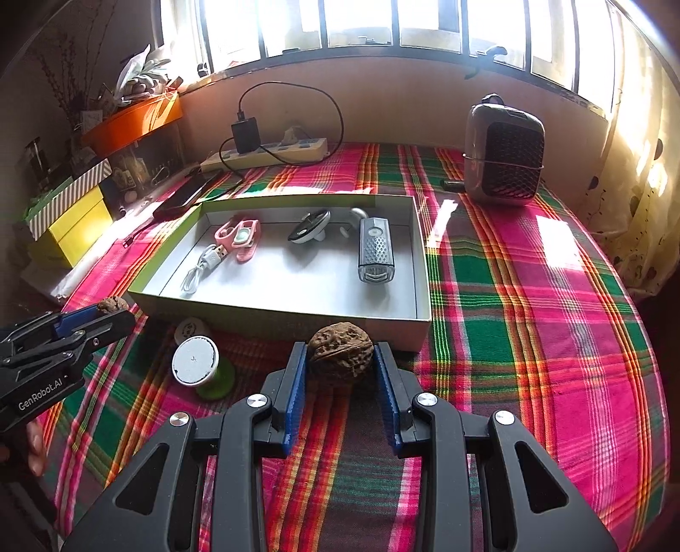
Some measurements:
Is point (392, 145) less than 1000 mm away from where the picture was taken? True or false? true
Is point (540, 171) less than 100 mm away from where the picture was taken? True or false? false
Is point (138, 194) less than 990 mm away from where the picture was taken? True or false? true
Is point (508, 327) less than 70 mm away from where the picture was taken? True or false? false
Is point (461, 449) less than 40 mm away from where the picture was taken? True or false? false
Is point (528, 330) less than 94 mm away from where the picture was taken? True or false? false
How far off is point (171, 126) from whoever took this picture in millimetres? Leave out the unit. 450
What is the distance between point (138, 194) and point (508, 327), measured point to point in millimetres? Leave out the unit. 692
